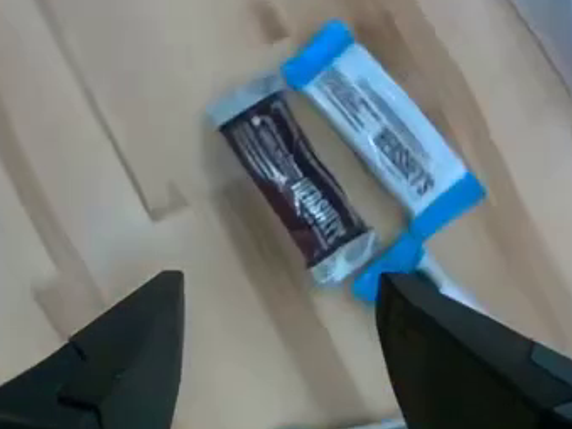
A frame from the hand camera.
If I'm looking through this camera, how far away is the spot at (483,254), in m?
I'd say 0.237 m.

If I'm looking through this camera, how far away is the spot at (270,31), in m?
I'd say 0.230 m.

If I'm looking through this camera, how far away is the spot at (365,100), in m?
I'd say 0.224 m.

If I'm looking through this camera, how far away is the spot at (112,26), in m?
I'd say 0.223 m.

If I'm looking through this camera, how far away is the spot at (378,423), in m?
I'd say 0.229 m.

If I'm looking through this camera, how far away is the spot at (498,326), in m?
I'd say 0.084 m.

